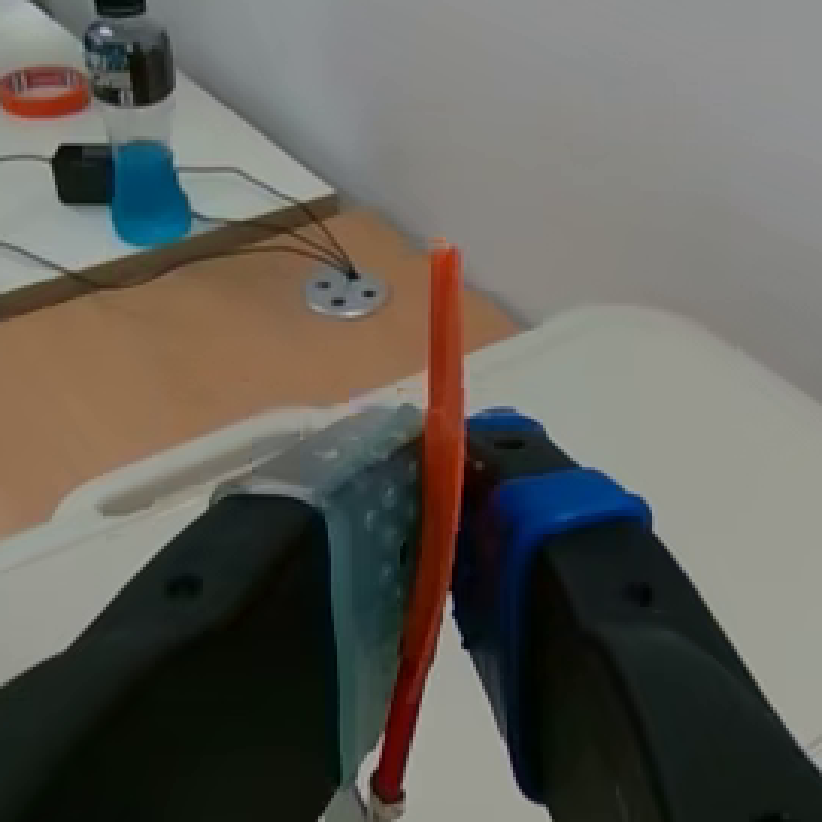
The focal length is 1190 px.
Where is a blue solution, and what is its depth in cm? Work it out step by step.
Pixel: (150, 201)
Edge pixels: (151, 141), (151, 244)
Apparent size = 244 - 141 = 103 px
Physical size ≈ 8.9 cm
Depth = focal length · physical size / apparent size = 1190 · 8.9 / 103 = 102.8 cm
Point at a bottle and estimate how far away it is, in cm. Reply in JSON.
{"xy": [128, 50], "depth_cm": 94.3}
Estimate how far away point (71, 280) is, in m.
1.004
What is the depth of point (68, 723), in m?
0.072
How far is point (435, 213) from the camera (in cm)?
106.5
